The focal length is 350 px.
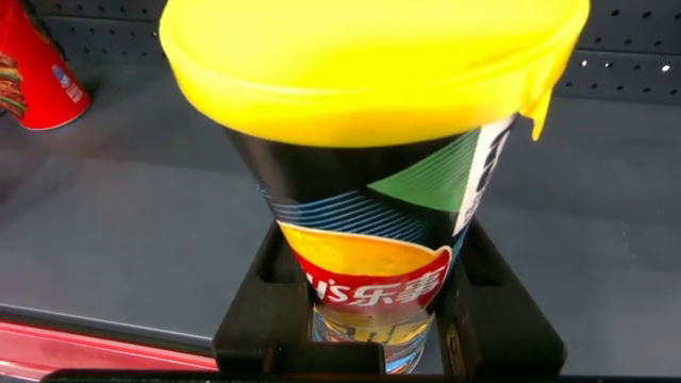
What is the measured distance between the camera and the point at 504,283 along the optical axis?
80 mm

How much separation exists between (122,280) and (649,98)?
1.619 feet

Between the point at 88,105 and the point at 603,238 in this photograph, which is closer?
the point at 603,238

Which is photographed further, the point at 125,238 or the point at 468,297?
the point at 125,238

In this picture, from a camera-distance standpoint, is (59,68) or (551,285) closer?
(551,285)

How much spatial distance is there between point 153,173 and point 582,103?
41.6 cm

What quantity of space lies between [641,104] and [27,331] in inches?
21.52

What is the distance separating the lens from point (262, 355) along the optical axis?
0.067m

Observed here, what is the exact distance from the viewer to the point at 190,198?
0.920ft

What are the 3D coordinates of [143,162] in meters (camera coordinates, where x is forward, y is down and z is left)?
(0.305, -0.025, 0.172)

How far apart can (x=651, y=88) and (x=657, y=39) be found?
5.2cm

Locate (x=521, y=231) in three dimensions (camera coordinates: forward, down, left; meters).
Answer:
(0.262, 0.030, -0.138)

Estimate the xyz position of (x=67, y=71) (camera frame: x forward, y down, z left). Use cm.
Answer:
(32.6, -11.2, 25.5)

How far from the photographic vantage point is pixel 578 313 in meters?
0.223

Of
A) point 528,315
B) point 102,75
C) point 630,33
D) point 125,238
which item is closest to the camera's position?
point 528,315

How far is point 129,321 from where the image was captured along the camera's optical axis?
0.217m

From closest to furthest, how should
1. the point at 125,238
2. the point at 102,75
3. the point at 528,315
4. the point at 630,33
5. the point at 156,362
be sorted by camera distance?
1. the point at 528,315
2. the point at 156,362
3. the point at 125,238
4. the point at 630,33
5. the point at 102,75

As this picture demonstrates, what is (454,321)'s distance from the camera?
0.080m

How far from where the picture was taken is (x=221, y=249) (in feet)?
0.823

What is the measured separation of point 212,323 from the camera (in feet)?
0.711

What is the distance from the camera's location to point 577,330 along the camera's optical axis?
0.216 m

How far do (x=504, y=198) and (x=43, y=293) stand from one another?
0.338 m

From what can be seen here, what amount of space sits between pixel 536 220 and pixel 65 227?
35.9cm
